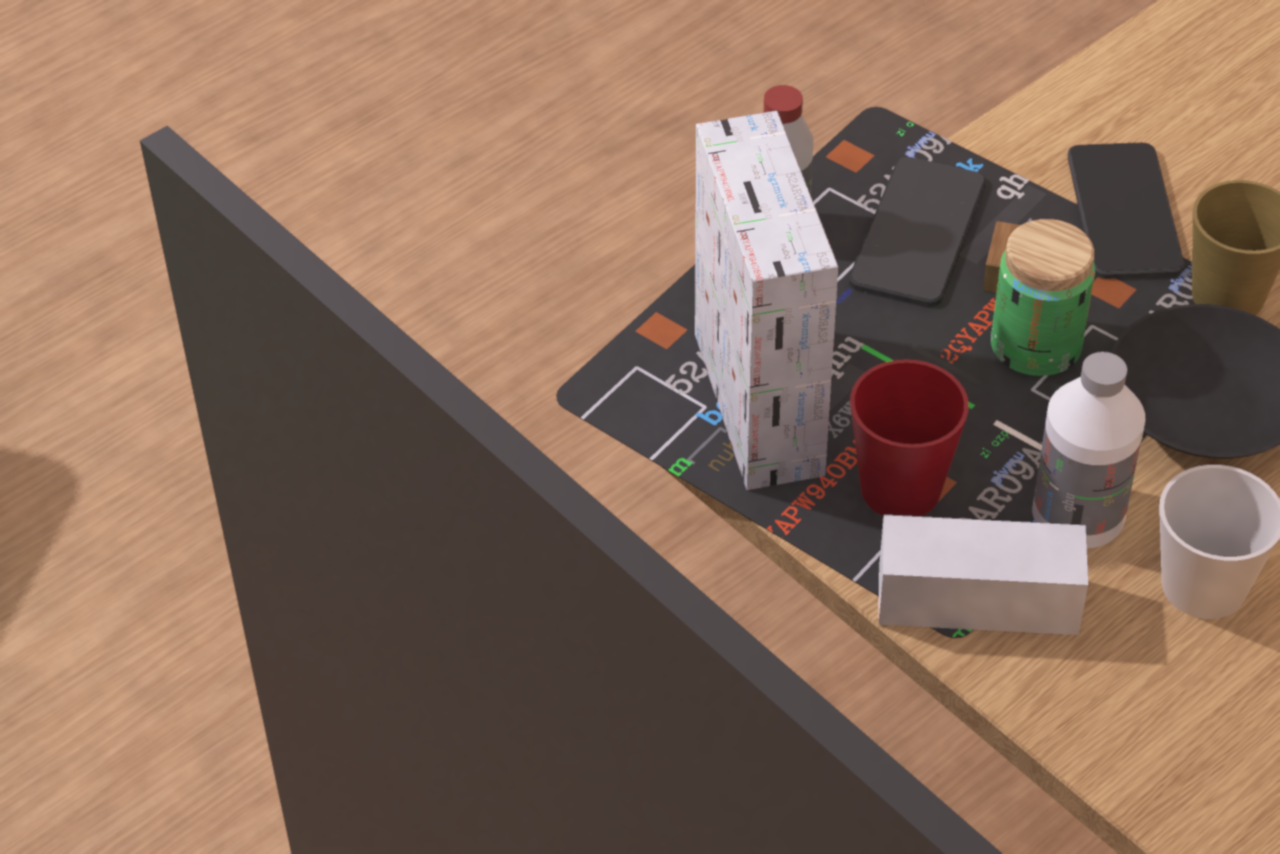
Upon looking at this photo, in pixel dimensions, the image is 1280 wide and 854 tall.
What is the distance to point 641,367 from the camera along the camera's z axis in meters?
1.992

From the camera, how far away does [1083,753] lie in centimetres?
175.5

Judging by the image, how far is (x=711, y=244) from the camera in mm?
1873

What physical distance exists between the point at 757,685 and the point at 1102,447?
1.949 feet

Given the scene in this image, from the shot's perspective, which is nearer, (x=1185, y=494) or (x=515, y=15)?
(x=1185, y=494)

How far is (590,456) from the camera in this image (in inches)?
112.00

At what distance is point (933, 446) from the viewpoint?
181.3 cm

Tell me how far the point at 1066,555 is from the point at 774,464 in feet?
0.754

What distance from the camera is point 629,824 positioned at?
1495 mm

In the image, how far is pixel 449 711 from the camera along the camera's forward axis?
163.5cm

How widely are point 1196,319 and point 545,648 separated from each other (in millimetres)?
744

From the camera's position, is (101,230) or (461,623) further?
(101,230)

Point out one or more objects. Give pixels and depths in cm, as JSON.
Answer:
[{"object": "box", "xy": [763, 298], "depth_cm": 175.9}, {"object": "cup", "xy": [1215, 527], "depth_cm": 184.6}]

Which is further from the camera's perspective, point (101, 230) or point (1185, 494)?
point (101, 230)

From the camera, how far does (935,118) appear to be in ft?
10.501

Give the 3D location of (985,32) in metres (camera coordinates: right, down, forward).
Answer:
(0.441, -0.503, 3.307)

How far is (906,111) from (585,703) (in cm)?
187.8

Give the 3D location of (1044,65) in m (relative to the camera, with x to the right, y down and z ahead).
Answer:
(0.509, -0.455, 3.263)
